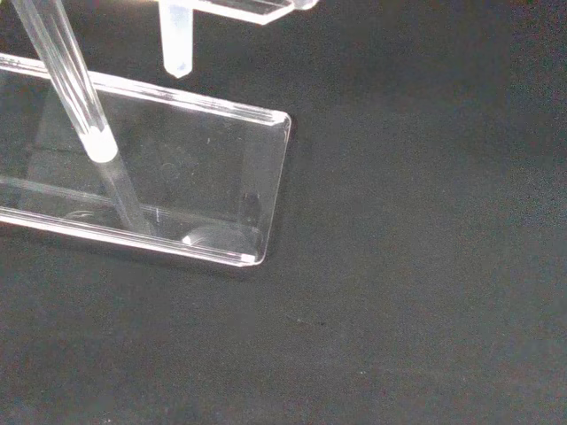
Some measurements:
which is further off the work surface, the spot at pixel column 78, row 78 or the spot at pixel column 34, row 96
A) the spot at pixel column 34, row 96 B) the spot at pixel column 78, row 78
B) the spot at pixel column 78, row 78
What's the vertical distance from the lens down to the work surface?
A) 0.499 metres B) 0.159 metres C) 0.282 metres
C) 0.282 metres
